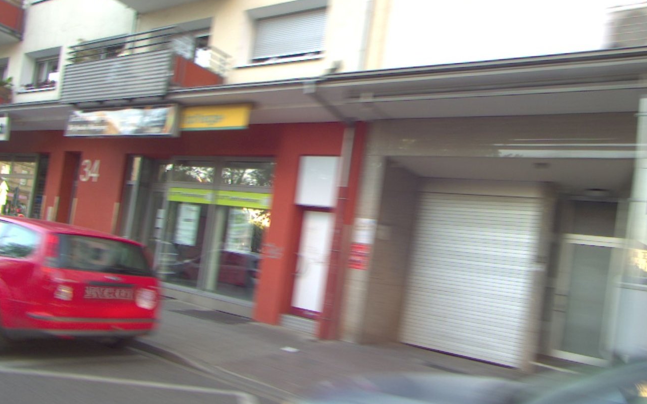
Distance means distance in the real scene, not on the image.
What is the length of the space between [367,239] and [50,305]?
486 centimetres

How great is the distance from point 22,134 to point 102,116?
655 cm

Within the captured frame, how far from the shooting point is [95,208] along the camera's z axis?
1367 cm

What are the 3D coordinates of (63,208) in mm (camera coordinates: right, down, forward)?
(-7334, 230, 15041)

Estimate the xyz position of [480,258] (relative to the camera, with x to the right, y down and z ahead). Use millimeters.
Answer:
(2933, 1005, 8907)

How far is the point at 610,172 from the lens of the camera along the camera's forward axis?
280 inches

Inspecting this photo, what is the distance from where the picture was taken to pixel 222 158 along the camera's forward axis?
11.2m

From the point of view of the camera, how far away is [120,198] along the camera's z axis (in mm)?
13184

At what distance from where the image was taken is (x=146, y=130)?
10636mm

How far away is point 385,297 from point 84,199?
9176 mm

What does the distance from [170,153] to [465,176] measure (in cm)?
688

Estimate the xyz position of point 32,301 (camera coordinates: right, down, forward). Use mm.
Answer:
(-2960, 996, 5368)

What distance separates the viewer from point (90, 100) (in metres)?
11.6

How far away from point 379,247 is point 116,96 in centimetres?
635

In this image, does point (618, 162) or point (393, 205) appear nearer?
point (618, 162)

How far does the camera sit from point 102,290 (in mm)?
5733

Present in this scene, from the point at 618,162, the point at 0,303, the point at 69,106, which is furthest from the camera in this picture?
the point at 69,106

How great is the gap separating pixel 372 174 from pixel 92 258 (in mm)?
4531

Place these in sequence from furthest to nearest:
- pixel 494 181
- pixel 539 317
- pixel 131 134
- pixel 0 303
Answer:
pixel 131 134 → pixel 494 181 → pixel 539 317 → pixel 0 303

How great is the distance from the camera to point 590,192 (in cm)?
832

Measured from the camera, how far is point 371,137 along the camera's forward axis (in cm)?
899

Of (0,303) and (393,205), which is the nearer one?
(0,303)

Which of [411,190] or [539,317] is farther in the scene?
[411,190]
